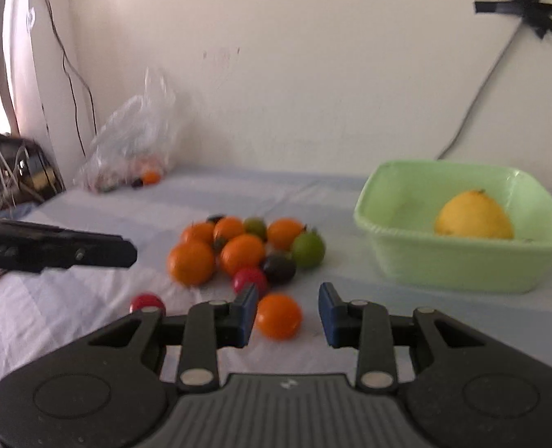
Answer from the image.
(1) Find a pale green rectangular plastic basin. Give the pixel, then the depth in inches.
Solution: (458, 270), 7 inches
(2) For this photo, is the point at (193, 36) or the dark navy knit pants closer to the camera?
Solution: The camera can't see the dark navy knit pants from here.
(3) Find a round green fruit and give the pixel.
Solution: (308, 248)
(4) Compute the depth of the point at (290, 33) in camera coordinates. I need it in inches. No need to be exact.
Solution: From the lens, the point at (290, 33) is about 16 inches away.
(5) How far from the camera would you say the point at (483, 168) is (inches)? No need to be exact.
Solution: The distance from the camera to the point at (483, 168) is 11 inches.
